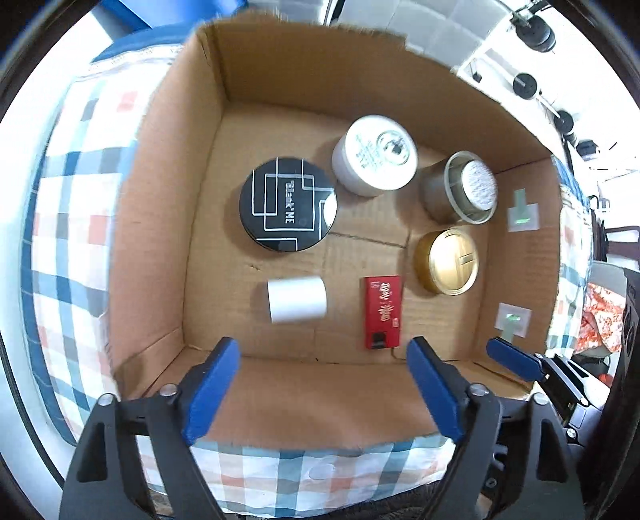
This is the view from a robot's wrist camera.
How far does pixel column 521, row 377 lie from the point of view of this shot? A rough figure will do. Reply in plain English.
Pixel column 521, row 377 lies at roughly 0.13 m from the camera.

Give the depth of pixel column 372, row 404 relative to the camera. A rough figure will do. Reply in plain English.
The distance between the lens and pixel column 372, row 404 is 0.16 m.

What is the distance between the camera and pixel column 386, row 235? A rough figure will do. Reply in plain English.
Measured from the camera, pixel column 386, row 235 is 0.23 m away.

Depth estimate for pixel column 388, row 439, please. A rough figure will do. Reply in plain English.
Measured from the camera, pixel column 388, row 439 is 0.12 m away.

